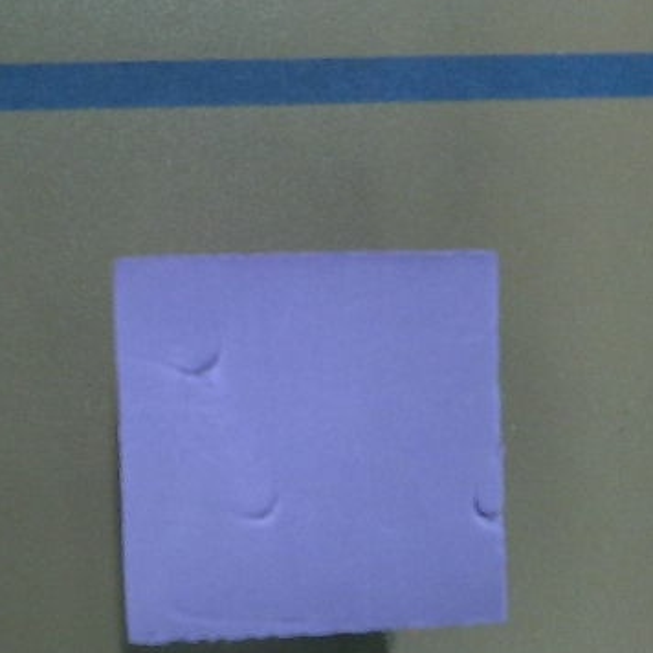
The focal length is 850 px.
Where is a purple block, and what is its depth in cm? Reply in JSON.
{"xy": [309, 441], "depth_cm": 13.4}
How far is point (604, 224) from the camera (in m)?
0.20
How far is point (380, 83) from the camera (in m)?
0.19
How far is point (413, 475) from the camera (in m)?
0.14
